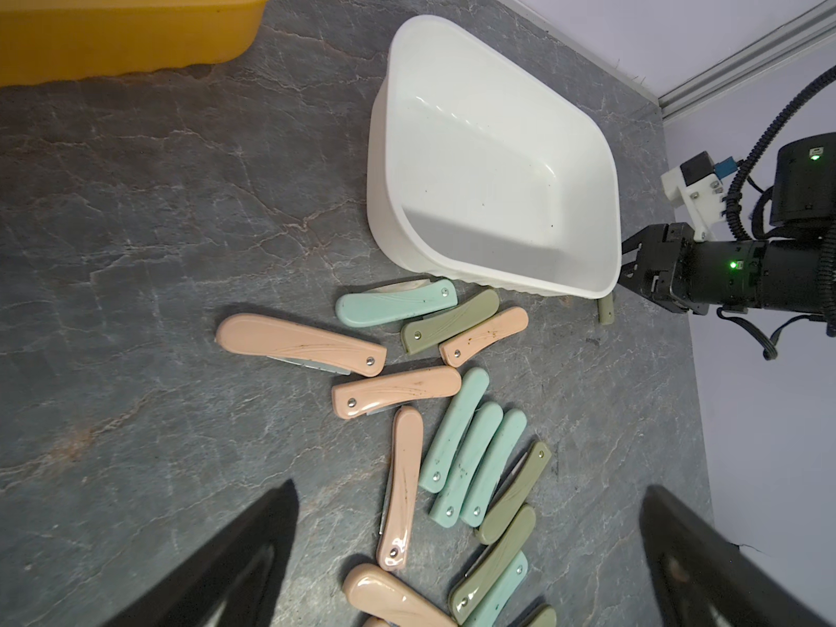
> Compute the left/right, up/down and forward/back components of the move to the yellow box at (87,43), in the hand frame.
Left: 161mm, then up: 115mm, then forward: 123mm.
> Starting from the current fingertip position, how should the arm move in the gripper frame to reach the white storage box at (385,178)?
Left: 41mm, then up: 59mm, then forward: 149mm.
